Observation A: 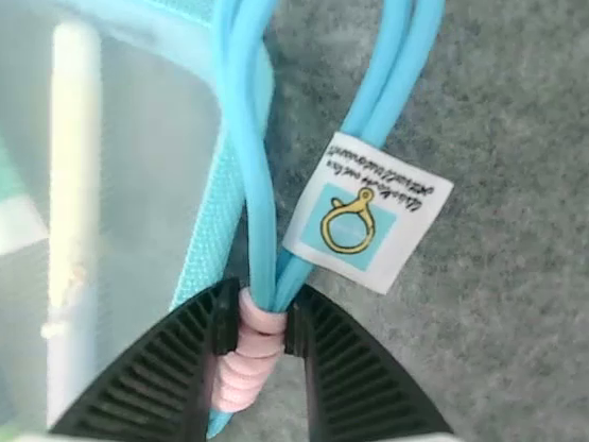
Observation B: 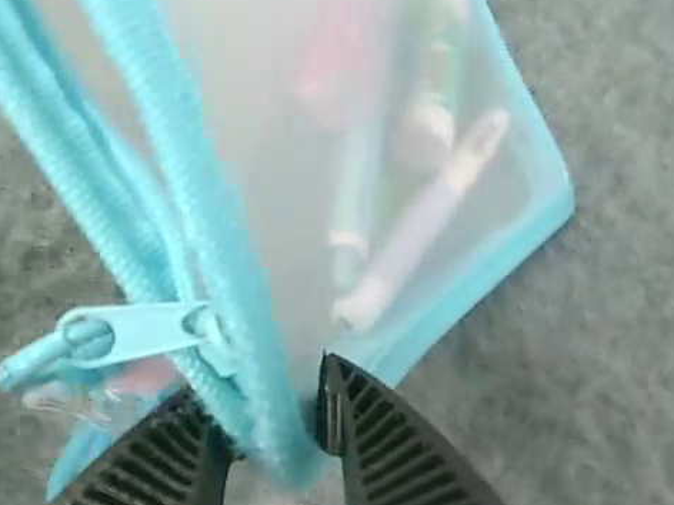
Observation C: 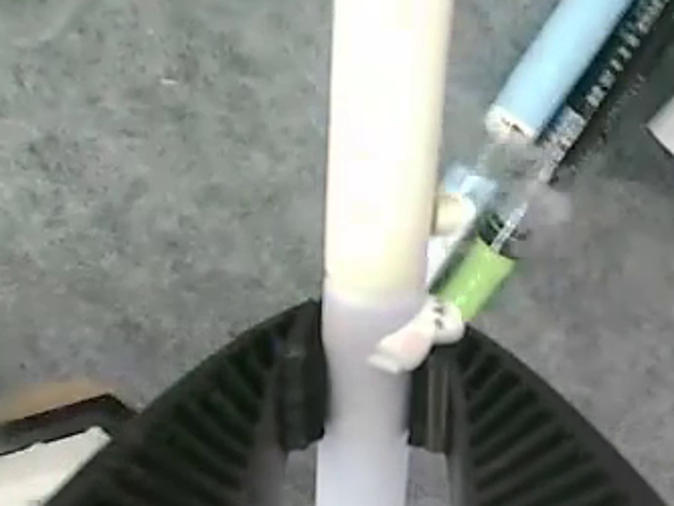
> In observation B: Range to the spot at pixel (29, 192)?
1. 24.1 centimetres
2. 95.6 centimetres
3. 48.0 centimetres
1. 24.1 centimetres
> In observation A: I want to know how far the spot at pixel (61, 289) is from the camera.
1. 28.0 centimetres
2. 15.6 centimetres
2. 15.6 centimetres
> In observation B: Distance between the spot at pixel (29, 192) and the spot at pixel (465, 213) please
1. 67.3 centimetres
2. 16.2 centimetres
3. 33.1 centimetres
2. 16.2 centimetres
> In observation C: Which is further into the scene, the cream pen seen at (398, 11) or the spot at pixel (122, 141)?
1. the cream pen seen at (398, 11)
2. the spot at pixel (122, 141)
2. the spot at pixel (122, 141)
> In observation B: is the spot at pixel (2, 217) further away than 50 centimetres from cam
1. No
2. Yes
1. No
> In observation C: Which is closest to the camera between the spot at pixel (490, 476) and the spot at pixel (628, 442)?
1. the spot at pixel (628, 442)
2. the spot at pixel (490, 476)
2. the spot at pixel (490, 476)
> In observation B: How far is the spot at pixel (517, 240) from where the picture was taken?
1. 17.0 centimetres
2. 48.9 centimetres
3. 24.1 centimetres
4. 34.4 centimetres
3. 24.1 centimetres
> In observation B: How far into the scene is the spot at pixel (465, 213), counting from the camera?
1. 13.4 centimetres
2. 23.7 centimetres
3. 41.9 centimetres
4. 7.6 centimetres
2. 23.7 centimetres
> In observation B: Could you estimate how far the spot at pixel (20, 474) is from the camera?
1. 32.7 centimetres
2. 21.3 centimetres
2. 21.3 centimetres
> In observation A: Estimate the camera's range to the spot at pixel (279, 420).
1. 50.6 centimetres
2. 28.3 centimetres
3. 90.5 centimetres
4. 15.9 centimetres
4. 15.9 centimetres
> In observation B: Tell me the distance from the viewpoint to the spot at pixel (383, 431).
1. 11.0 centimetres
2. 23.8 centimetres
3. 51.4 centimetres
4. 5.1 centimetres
1. 11.0 centimetres
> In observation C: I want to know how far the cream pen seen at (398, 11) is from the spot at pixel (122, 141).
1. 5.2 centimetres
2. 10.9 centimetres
2. 10.9 centimetres
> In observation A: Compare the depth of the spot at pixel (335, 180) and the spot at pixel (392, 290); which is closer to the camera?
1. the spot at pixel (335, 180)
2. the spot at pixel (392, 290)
1. the spot at pixel (335, 180)
